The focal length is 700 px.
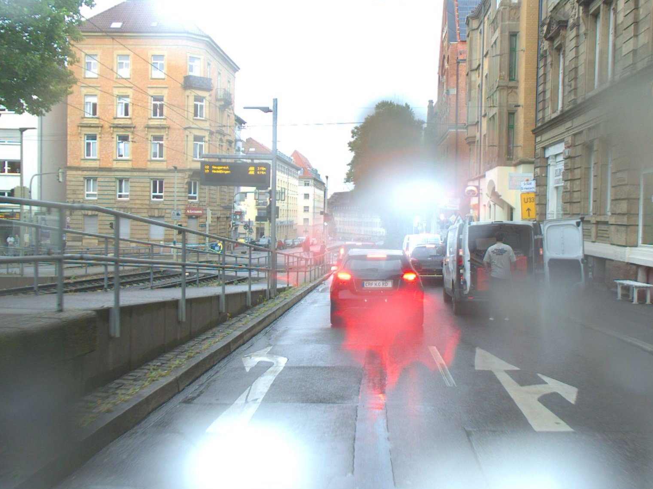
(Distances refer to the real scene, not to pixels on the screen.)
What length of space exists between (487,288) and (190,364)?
8244 mm

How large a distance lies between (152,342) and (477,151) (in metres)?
40.0

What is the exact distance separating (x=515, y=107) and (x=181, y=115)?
39965mm

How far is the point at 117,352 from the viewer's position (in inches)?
270

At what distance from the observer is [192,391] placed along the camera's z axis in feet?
24.8

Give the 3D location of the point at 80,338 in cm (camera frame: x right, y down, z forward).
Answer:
(-204, 74, 581)

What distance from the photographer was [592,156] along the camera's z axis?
21.5 metres

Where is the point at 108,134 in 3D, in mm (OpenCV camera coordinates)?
(-20313, -9863, 65273)

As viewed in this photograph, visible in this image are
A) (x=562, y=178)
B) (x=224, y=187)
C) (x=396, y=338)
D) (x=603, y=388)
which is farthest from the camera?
(x=562, y=178)

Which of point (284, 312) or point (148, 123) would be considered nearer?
point (284, 312)

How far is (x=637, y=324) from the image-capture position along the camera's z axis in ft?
38.8

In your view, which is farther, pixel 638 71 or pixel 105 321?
pixel 638 71

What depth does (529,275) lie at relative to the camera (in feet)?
48.4

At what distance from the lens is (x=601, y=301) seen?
15.7 metres

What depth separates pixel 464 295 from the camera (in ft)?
47.7

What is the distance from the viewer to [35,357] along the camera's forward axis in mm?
5047

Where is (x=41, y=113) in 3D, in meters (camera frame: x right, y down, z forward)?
(-11.93, -5.23, 29.27)

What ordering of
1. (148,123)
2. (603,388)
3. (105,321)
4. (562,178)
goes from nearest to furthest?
(105,321) < (603,388) < (562,178) < (148,123)

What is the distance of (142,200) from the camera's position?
6520 centimetres

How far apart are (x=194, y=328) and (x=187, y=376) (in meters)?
2.20

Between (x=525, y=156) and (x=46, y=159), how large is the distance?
51565mm

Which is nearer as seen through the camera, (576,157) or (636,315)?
(636,315)

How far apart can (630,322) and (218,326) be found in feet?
23.5
